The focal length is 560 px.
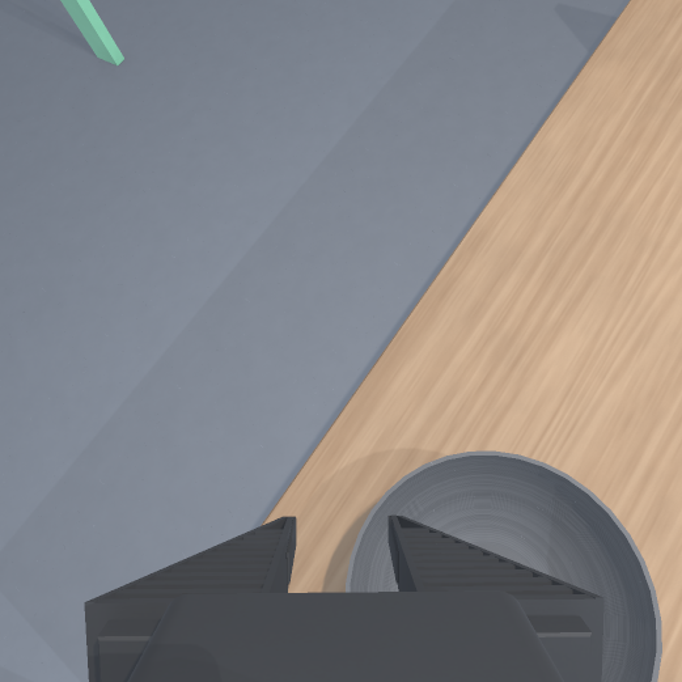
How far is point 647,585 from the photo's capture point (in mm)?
343

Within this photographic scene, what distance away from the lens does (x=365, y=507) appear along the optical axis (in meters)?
0.453

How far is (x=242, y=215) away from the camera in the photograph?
5.675 ft

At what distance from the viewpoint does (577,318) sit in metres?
0.488

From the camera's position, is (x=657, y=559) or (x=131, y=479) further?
(x=131, y=479)

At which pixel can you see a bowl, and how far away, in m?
(534, 536), 0.413 m

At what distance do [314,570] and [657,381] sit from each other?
313 millimetres

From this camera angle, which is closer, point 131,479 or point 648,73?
point 648,73

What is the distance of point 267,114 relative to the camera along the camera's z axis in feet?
6.223

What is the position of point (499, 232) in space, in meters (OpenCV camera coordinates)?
(0.152, -0.104, 0.539)

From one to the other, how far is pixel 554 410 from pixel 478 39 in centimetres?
178.1

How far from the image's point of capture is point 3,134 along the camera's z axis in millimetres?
2114

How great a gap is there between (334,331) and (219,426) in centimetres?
39.0

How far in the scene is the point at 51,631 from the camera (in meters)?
1.303

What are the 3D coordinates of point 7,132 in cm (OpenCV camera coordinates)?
(-127.0, -79.1, 211.3)

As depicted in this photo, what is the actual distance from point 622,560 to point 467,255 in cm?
28.8

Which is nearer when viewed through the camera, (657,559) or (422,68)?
(657,559)

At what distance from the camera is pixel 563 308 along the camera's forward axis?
0.495 m
